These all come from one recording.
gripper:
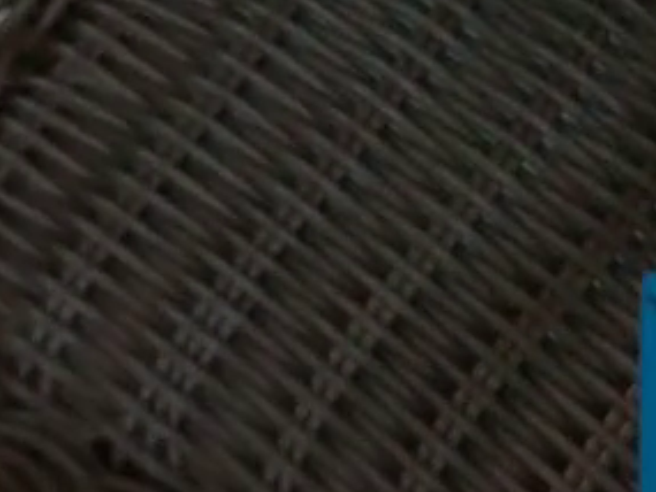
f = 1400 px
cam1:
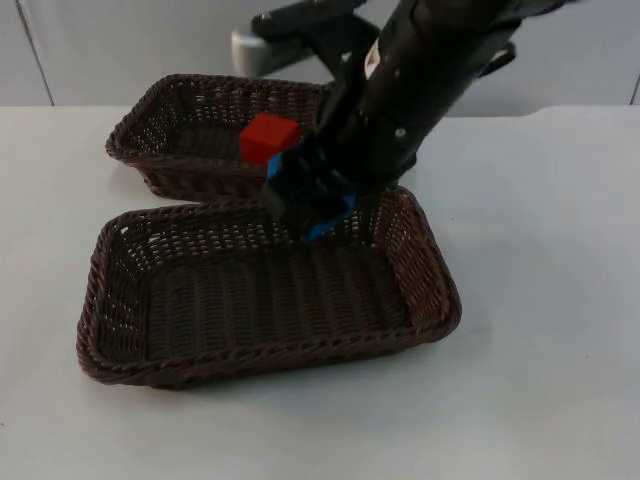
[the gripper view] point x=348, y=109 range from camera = 25 cm
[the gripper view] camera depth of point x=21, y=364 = 25 cm
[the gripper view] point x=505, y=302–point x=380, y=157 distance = 3 cm
